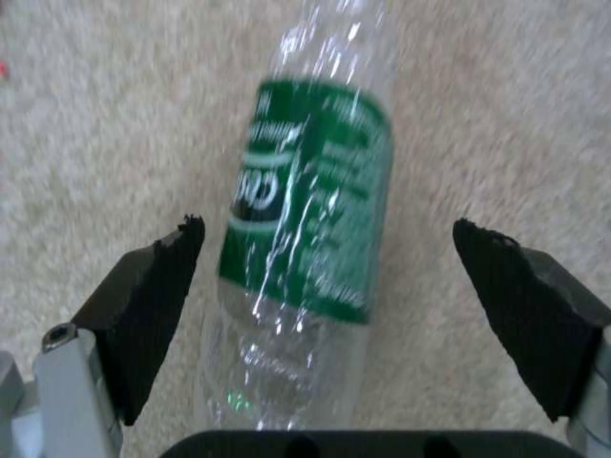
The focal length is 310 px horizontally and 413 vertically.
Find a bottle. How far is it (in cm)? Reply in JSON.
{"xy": [285, 329], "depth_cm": 9.3}
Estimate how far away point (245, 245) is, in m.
0.094
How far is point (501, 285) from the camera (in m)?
0.098
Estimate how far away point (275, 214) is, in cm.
9.1
